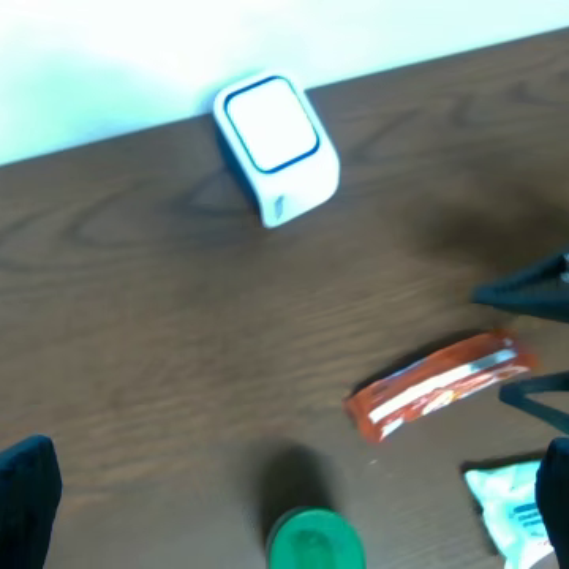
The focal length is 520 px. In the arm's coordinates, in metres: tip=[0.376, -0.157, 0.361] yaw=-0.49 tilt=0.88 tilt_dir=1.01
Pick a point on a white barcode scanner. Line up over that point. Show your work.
White barcode scanner: pixel (264, 113)
Spot straight below the gripper: (253, 503)
Error right in the image ≈ -0.004 m
Error up in the image ≈ 0.338 m
Image right, in the arm's axes = (cos(yaw), sin(yaw)) = (cos(-0.49), sin(-0.49)) = (0.882, -0.471)
Image up, in the arm's axes = (-sin(yaw), cos(yaw)) = (0.471, 0.882)
Move = error right · image right + error up · image up = -0.004 · (0.882, -0.471) + 0.338 · (0.471, 0.882) = (0.156, 0.300) m
New position = tip + move = (0.376, -0.157) + (0.156, 0.300) = (0.532, 0.143) m
Distance to move = √(0.156² + 0.300²) = 0.338 m
Already lined up (within 0.02 m)? 0.338 ≥ 0.02, so no
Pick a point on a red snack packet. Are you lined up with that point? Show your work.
Red snack packet: pixel (482, 361)
Spot straight below the gripper: (253, 503)
Error right in the image ≈ 0.206 m
Error up in the image ≈ 0.122 m
Image right, in the arm's axes = (cos(yaw), sin(yaw)) = (cos(-0.49), sin(-0.49)) = (0.882, -0.471)
Image up, in the arm's axes = (-sin(yaw), cos(yaw)) = (0.471, 0.882)
Move = error right · image right + error up · image up = 0.206 · (0.882, -0.471) + 0.122 · (0.471, 0.882) = (0.239, 0.011) m
New position = tip + move = (0.376, -0.157) + (0.239, 0.011) = (0.615, -0.146) m
Distance to move = √(0.239² + 0.011²) = 0.239 m
Lined up (within 0.02 m)? 0.239 ≥ 0.02, so no
